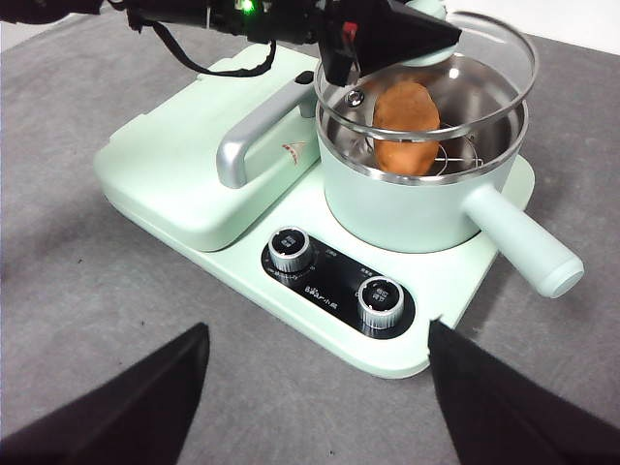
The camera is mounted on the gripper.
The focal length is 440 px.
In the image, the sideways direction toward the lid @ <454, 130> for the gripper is right.
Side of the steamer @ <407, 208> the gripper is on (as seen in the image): left
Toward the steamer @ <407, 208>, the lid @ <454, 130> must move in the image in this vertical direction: down.
